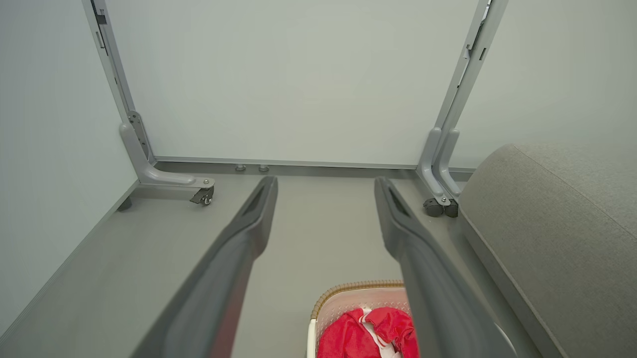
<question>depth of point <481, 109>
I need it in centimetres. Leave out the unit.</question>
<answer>80.6</answer>
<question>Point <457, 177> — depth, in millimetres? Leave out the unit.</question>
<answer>950</answer>
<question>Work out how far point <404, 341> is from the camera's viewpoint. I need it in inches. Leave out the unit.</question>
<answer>16.0</answer>
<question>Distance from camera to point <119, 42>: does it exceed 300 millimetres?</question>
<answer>yes</answer>
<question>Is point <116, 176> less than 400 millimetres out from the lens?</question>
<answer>no</answer>
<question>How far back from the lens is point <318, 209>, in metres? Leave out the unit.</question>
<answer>0.788</answer>
